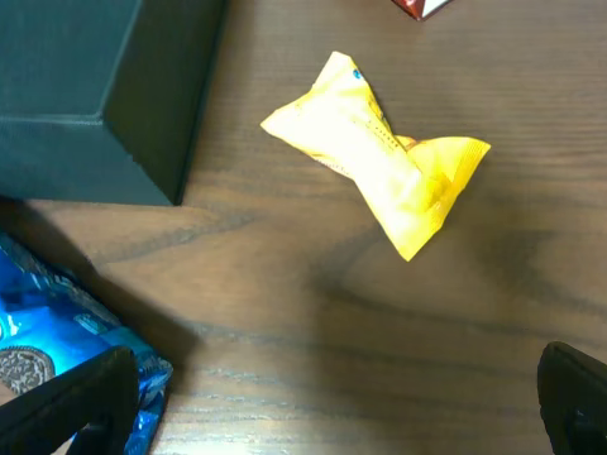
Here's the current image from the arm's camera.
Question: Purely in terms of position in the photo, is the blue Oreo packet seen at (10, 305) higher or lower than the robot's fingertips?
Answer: Higher.

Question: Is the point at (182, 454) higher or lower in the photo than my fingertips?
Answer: Lower.

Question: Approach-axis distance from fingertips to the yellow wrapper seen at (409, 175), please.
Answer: Approximately 4.2 inches.

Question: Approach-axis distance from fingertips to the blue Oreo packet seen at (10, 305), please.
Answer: Approximately 2.6 inches.

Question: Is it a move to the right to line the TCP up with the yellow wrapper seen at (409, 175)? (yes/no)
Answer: Yes.

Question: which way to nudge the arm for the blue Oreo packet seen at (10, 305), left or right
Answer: Left.

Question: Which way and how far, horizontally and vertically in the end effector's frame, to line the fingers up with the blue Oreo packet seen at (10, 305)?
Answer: 5.2 inches to the left and 1.1 inches down.

